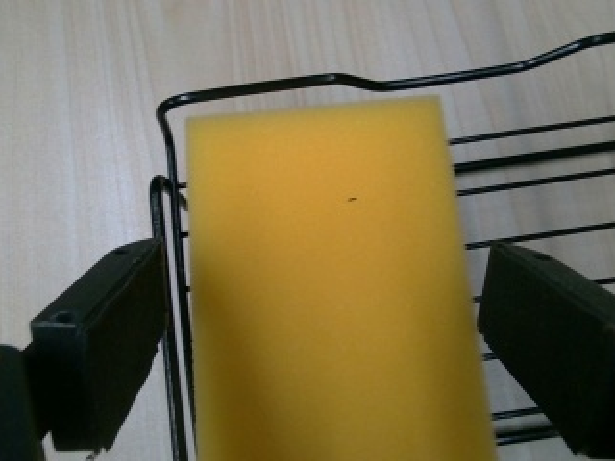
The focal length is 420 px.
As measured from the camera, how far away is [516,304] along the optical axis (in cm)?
7.8

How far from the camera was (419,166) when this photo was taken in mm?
110

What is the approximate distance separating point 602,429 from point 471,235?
120 mm

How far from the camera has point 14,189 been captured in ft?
0.58

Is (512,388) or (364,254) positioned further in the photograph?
(512,388)

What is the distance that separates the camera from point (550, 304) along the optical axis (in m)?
0.07

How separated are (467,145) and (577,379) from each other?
0.442 feet

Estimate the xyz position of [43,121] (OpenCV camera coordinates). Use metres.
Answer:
(-0.120, -0.049, 0.181)

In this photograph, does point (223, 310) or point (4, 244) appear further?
point (4, 244)

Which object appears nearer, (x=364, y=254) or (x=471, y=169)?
(x=364, y=254)

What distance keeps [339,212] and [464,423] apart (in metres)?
0.06

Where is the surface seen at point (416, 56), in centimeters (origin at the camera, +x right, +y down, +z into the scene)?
(4.8, -7.8, 18.9)

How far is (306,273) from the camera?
105mm

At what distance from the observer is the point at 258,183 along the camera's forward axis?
0.358 feet

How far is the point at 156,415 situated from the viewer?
0.16 metres

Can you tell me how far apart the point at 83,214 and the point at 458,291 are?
0.15 metres

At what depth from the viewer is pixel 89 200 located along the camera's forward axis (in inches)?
6.89
